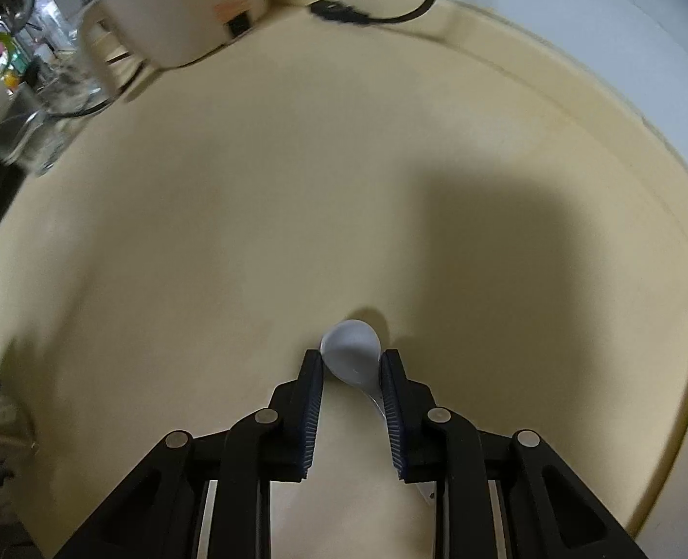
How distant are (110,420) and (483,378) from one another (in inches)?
8.04

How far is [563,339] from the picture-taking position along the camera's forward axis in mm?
117

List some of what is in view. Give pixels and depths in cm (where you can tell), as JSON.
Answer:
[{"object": "counter", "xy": [207, 225], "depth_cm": 15.0}, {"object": "white appliance", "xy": [178, 7]}, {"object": "grey metal spoon", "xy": [352, 349], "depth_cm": 12.1}, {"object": "black cable", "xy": [396, 19]}]

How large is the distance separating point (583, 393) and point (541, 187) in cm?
11.6

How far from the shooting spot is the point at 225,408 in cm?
12.2

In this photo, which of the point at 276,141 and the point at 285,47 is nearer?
the point at 276,141

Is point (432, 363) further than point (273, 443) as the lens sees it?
Yes

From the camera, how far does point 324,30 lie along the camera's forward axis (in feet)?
0.662

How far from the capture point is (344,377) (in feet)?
0.388

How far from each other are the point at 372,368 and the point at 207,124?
0.624 feet

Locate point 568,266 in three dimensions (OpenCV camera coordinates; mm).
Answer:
(119, -7, 127)

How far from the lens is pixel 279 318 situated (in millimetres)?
132

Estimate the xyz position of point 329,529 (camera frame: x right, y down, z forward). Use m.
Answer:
(-0.007, 0.114, 0.102)

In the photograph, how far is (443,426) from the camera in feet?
0.227

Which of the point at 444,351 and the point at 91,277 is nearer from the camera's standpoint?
the point at 444,351

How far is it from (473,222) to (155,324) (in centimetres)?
17.3

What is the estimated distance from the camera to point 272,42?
0.668ft

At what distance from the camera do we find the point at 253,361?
12.8 centimetres
